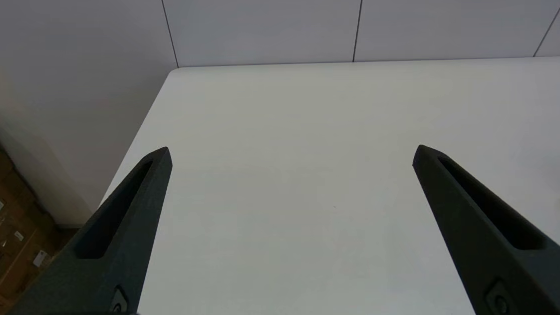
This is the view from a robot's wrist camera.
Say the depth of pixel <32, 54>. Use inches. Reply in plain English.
28.0 inches.
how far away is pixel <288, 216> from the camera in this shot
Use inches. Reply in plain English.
Its depth is about 15.9 inches.
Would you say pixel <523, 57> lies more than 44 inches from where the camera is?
No.
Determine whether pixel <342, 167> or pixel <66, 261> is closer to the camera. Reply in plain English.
Pixel <66, 261>, I think.
